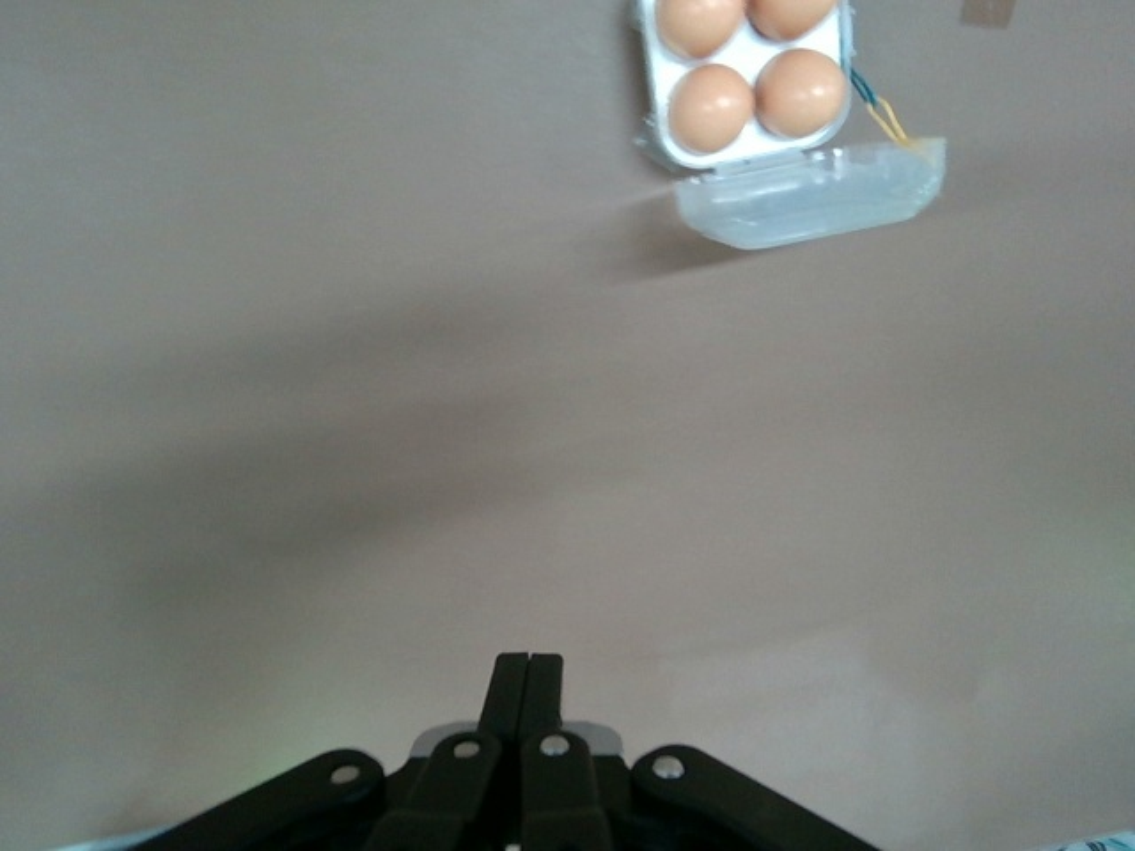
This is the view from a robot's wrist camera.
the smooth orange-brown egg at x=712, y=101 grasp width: 0.042 meters
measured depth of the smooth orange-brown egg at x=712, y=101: 0.334 meters
